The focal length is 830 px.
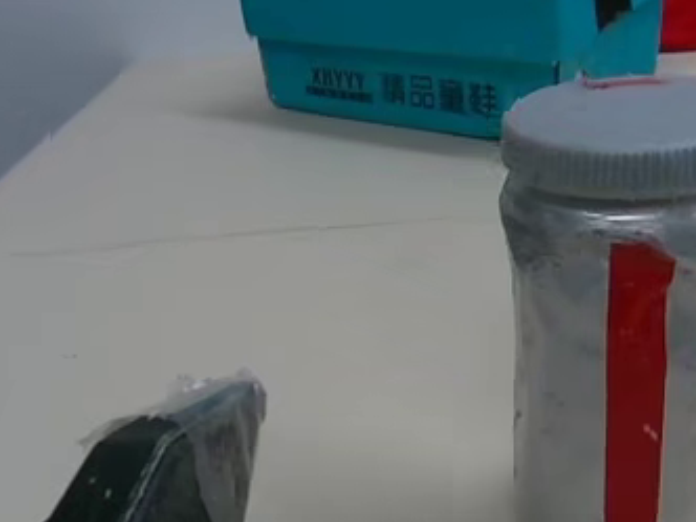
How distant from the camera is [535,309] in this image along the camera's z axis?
16.7 cm

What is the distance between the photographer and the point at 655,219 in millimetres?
150

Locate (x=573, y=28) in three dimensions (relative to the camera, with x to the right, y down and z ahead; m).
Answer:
(0.124, -0.128, 0.459)

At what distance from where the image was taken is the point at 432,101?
51.7 centimetres

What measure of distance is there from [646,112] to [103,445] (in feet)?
0.42

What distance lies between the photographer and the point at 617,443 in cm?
16.6

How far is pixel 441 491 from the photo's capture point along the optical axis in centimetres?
21.9

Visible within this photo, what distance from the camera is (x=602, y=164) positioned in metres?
0.15

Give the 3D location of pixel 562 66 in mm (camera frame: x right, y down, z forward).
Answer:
(120, -108, 462)

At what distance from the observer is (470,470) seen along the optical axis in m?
0.22

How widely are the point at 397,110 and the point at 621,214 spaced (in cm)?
39.5

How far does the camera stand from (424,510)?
0.700ft

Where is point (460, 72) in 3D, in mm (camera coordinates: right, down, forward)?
(68, -111, 501)

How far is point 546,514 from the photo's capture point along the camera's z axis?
0.607ft
